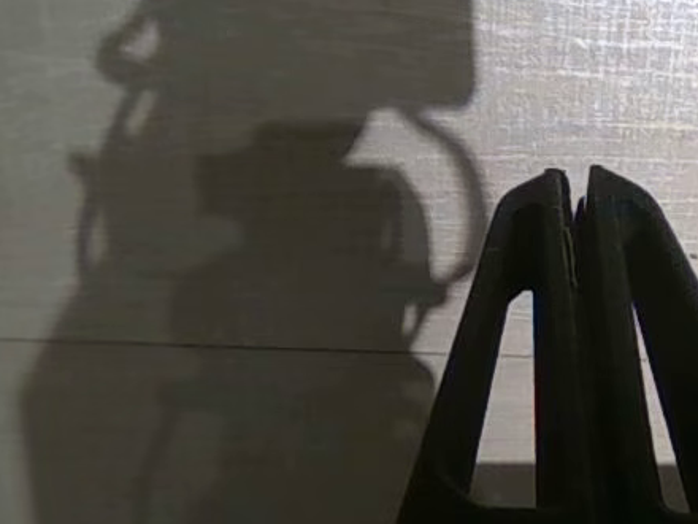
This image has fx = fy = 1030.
pixel x=138, y=118 distance to camera - 0.461 m
lens-to-pixel x=89, y=400 distance - 0.522 m
pixel x=154, y=134 range from camera - 0.462 m
pixel x=233, y=218 observed depth - 0.473 m
depth reading for pixel x=24, y=400 - 0.527 m
pixel x=61, y=204 camera depth - 0.482 m
pixel x=424, y=150 distance from viewpoint - 0.448 m
